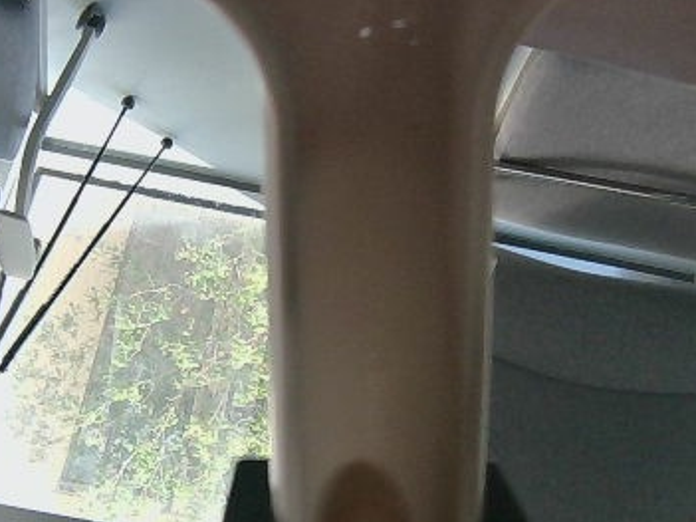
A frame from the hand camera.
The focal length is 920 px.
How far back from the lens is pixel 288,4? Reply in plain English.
From the lens, pixel 288,4 is about 12.8 cm away.
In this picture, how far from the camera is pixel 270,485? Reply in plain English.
The camera is separated from pixel 270,485 by 13.4 cm.
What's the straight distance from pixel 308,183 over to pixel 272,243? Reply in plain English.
Pixel 308,183 and pixel 272,243 are 1.0 cm apart.
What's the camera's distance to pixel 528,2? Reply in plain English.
Measured from the camera, pixel 528,2 is 13.0 cm away.
